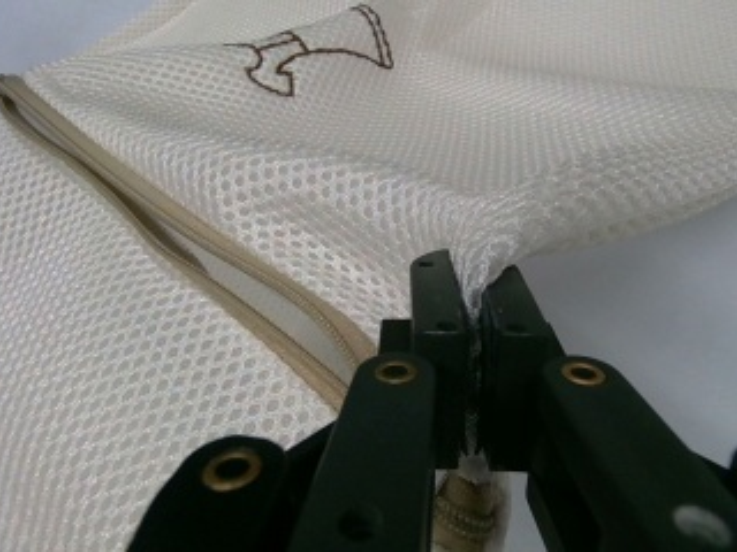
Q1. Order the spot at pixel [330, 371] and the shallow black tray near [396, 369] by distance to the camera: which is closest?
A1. There isn't a shallow black tray in this view.

Q2. What depth does the camera see the spot at pixel [316, 47] at (mm)?
A2. Approx. 240 mm

Q3. For my depth test, please say which of the bag near [620, 127] and the spot at pixel [593, 31] is the farther object.
A3. The spot at pixel [593, 31]

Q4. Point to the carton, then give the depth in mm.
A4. I don't see a carton.

